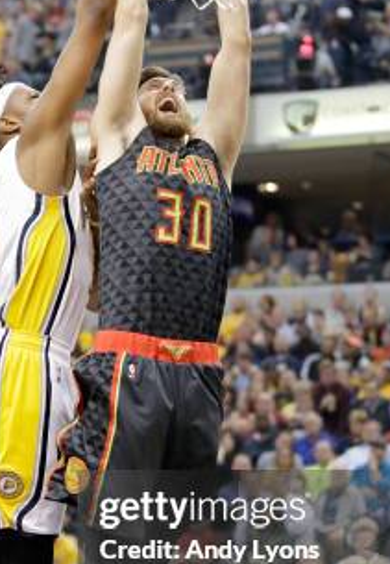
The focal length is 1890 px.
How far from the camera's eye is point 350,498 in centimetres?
967

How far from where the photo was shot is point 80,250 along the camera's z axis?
21.6 ft

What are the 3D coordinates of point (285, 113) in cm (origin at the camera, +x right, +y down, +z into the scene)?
(115, -213, 2404)

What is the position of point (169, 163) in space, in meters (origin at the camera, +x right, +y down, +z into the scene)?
(-0.09, -0.40, 6.34)

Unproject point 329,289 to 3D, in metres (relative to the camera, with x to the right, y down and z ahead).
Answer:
(1.59, 0.09, 22.38)

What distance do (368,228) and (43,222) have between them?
71.6 feet

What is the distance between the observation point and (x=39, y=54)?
26198mm

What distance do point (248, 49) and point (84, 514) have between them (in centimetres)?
176

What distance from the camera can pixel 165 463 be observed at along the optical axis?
615 cm

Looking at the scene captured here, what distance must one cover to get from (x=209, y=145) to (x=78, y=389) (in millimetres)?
982

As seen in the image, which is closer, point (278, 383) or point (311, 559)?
point (311, 559)

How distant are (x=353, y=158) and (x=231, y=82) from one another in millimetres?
19561

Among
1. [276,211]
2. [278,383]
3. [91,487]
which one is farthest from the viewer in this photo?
[276,211]

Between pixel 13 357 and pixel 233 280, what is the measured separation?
17.7 meters

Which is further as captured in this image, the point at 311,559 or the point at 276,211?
the point at 276,211

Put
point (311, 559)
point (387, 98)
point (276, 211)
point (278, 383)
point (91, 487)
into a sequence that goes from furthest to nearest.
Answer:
point (276, 211) > point (387, 98) > point (278, 383) > point (311, 559) > point (91, 487)

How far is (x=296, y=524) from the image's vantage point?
22.2 feet

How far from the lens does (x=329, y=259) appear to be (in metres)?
23.5

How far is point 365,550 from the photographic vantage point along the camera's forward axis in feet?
35.1

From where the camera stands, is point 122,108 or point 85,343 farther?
point 85,343

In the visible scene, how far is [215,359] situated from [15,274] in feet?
2.48

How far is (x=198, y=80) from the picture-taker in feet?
75.5

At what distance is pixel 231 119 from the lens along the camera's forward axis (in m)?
6.59
